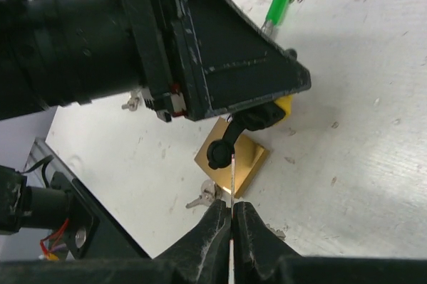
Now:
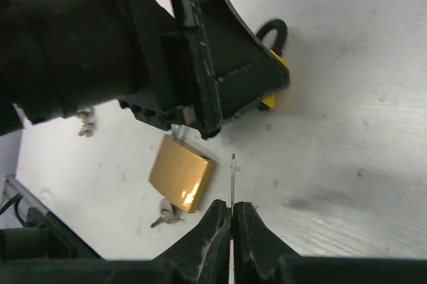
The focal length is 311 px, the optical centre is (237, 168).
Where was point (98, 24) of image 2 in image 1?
moved
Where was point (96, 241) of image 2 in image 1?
[122, 214]
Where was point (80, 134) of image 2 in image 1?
[123, 107]
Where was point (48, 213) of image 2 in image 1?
[74, 179]
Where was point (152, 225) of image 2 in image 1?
[187, 206]
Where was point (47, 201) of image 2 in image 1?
[75, 167]
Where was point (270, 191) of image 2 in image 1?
[326, 187]
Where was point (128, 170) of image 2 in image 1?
[170, 148]
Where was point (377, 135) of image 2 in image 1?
out of view
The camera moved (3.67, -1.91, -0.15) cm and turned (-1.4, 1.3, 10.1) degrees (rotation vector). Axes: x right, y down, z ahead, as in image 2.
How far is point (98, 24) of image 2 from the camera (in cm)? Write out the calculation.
Match in image 1: it moved, so can't triangulate
Depth by eye ≈ 13.6 cm
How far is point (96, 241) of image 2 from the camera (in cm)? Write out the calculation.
Match in image 1: (122, 214)
Lens distortion: small
With the camera's turn undone = (122, 214) rotated by (1.4, -1.3, -10.1) degrees = (124, 227)
Disparity in x = 124 − 96 = 28 px
Pixels from centre = 124 − 237 = -113 px
Depth = (focal length × move right − pixels from centre × move ahead) / disparity = (311 × 3.67 − (-113) × (-0.15)) / 28 = (1141.37 − 16.95) / 28 = 1124.42 / 28 = 40.2 cm
